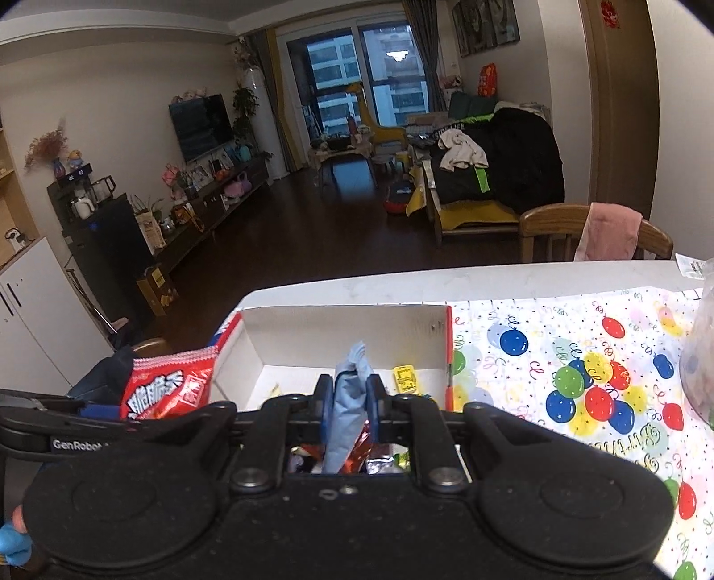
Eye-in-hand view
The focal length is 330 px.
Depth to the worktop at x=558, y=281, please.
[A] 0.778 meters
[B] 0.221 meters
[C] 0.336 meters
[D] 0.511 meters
D

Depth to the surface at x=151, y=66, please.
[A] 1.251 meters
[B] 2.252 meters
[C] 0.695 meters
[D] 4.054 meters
B

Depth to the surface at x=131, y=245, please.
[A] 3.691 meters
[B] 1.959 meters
B

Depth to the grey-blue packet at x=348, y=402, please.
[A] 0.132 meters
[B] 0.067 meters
A

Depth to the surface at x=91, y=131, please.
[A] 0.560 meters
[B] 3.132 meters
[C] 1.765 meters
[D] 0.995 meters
C

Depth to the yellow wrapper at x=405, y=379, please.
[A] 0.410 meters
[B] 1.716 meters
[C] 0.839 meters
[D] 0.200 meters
A

